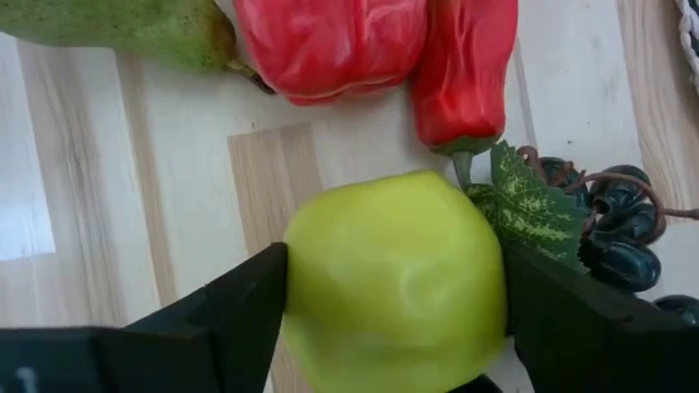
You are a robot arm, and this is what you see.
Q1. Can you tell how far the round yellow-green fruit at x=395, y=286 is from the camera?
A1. 8.0 cm

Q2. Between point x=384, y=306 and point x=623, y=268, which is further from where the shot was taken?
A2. point x=623, y=268

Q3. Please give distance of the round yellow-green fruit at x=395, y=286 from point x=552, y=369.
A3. 3.7 cm

